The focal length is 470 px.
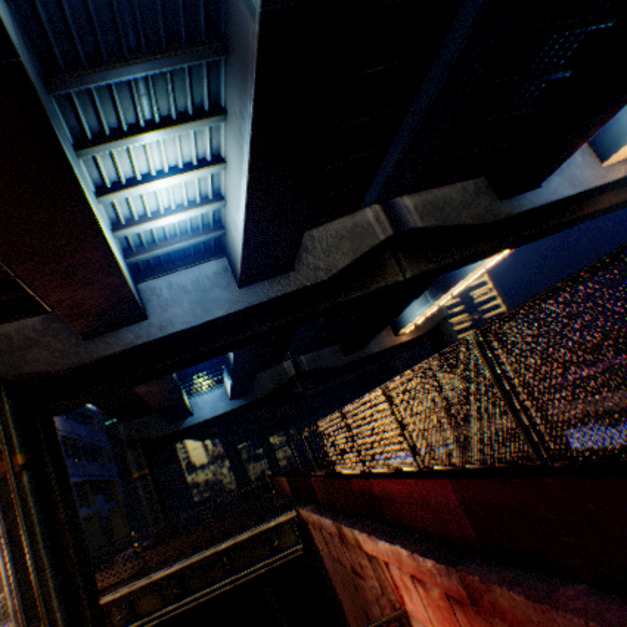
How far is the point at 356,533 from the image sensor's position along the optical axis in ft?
30.0

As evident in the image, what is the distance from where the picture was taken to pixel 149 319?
51.0 ft

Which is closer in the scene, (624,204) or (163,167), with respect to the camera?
(163,167)

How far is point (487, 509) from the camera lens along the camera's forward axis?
4.95m

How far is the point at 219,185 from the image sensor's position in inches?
519

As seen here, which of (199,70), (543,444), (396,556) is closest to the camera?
(543,444)

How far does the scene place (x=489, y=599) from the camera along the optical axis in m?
4.74

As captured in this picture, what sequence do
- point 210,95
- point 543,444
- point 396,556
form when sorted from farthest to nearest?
1. point 210,95
2. point 396,556
3. point 543,444

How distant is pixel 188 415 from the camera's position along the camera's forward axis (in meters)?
39.2

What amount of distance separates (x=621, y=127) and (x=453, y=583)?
68.6 ft

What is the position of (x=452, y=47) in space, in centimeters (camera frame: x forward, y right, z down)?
(1435, 404, -787)

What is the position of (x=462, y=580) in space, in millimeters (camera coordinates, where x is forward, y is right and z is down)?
(5185, 1566, 2852)

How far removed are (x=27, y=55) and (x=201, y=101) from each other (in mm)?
3987

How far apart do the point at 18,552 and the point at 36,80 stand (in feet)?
43.4

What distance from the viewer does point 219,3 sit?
26.6ft

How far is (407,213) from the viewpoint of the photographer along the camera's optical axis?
18.8 m

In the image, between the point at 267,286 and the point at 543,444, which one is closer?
the point at 543,444

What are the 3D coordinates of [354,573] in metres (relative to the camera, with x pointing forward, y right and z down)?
(11.49, 0.95, 6.26)

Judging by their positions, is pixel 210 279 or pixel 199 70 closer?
pixel 199 70

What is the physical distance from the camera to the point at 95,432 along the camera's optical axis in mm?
37892

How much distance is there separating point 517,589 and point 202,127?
9.78m

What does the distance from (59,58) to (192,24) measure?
7.76ft

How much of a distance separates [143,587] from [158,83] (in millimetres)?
15464
